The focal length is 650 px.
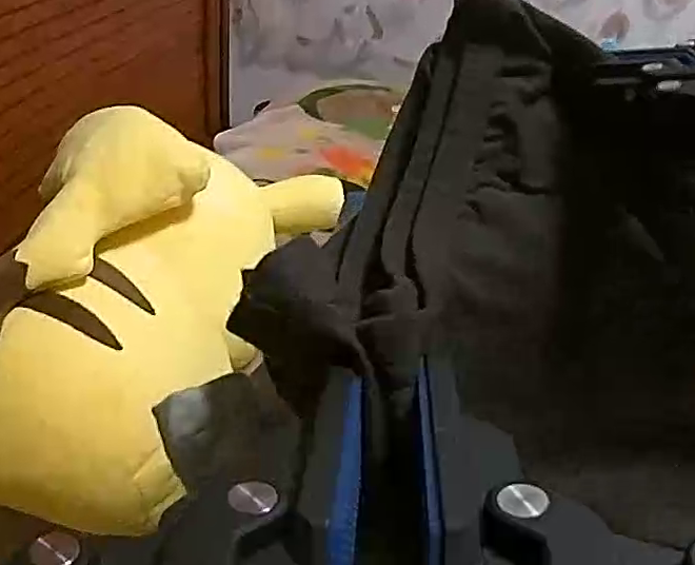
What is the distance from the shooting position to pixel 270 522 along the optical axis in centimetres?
7.5

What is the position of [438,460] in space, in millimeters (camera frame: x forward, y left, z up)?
(86, -12, -24)

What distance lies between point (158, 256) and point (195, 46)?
63.0 cm

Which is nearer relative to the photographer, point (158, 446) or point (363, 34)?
point (158, 446)

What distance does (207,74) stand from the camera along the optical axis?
1.064m

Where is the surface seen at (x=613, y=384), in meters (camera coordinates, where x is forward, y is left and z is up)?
(0.151, -0.065, -0.026)

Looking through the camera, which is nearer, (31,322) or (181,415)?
(181,415)

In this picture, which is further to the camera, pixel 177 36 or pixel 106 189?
pixel 177 36

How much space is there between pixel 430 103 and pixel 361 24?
1.869 metres

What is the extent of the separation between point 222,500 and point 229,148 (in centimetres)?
91.5

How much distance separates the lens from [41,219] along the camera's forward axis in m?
0.444

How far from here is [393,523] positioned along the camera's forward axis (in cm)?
11.2

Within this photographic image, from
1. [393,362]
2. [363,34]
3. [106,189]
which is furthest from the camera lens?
[363,34]

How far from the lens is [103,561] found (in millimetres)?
71

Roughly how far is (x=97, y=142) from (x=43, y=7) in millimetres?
260

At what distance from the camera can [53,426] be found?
36.9cm

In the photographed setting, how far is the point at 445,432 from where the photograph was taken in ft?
0.298

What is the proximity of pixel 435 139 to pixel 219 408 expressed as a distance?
89mm

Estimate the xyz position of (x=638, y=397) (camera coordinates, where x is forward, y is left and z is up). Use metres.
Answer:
(0.150, -0.072, -0.030)

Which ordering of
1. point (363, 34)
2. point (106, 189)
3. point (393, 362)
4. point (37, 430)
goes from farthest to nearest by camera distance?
1. point (363, 34)
2. point (106, 189)
3. point (37, 430)
4. point (393, 362)

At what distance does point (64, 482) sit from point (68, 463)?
15 mm

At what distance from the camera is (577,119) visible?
176 mm

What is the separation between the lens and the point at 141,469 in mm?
388
